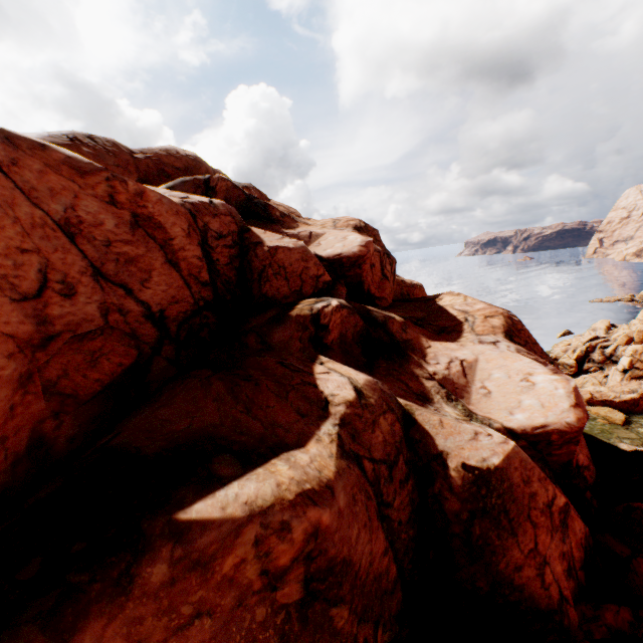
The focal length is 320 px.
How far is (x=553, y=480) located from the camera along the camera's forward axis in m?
15.0

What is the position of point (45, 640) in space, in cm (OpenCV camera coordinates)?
(-337, 390, 393)

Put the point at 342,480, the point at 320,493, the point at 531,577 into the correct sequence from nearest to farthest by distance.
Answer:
the point at 320,493 < the point at 342,480 < the point at 531,577

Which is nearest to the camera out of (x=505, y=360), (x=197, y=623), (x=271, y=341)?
(x=197, y=623)

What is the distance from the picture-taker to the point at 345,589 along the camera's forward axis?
25.1ft

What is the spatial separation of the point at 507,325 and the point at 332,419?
16.6 metres

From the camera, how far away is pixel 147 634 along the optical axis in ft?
15.8

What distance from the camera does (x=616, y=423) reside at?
30.2 meters

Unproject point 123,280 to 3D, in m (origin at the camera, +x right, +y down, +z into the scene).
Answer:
(-8.74, -1.79, 14.16)

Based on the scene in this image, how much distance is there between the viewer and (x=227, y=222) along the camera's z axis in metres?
20.6

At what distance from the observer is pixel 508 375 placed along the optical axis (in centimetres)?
1725

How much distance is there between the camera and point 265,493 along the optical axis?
23.3ft

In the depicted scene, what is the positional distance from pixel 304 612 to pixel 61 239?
14.2 m

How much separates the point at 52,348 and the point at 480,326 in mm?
22500

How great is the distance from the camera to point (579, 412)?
14.8 meters

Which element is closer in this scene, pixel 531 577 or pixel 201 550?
pixel 201 550

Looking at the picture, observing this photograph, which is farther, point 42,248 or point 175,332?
point 175,332

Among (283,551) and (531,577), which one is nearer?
(283,551)

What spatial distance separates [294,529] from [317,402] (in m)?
5.05

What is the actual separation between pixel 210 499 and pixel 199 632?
1.95 meters

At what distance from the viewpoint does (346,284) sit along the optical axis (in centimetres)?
2431

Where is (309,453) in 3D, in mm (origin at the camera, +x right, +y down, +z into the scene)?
(-333, 3808, 9266)

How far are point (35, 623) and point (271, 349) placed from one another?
38.7 ft
